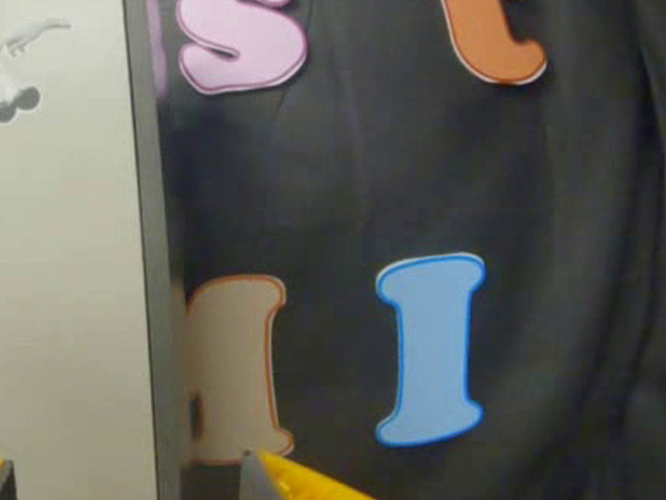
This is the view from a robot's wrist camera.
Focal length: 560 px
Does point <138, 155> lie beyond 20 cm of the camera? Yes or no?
yes
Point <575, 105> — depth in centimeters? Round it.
The depth is 77 cm.
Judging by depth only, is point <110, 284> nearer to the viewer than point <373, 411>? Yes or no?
yes
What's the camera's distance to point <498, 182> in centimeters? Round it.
Looks like 76 cm.
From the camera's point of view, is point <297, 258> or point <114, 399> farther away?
The farther one is point <297, 258>.
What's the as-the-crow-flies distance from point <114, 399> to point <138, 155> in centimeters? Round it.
Just about 19 cm.
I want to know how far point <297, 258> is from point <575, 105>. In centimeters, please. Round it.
It's about 51 cm.
